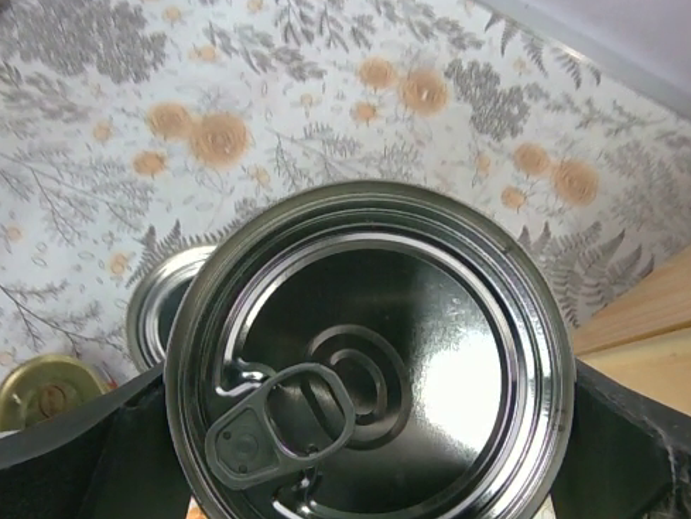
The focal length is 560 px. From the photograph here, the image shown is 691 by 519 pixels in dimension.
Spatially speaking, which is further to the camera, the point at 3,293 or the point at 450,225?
the point at 3,293

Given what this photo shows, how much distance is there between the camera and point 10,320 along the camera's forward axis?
388mm

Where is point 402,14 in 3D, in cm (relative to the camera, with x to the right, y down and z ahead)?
(4.9, -21.1, 48.3)

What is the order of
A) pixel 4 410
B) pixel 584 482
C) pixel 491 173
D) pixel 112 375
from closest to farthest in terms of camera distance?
pixel 584 482, pixel 4 410, pixel 112 375, pixel 491 173

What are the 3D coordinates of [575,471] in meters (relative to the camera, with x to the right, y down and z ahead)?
(0.046, 0.043, 0.107)

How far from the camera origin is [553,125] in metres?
0.46

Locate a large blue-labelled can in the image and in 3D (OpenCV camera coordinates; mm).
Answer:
(370, 382), at (5, 26, 116)

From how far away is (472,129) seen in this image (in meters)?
0.46

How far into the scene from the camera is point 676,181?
456 mm

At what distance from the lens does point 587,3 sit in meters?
0.47

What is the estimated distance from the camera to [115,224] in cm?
41.3

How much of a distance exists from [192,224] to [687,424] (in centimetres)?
37.7

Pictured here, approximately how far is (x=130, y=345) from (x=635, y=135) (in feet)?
1.41

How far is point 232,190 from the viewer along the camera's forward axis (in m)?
0.43

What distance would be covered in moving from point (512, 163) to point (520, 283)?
1.191 feet

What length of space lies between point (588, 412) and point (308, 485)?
57mm

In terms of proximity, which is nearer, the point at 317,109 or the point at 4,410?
the point at 4,410

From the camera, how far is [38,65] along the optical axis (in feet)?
1.46
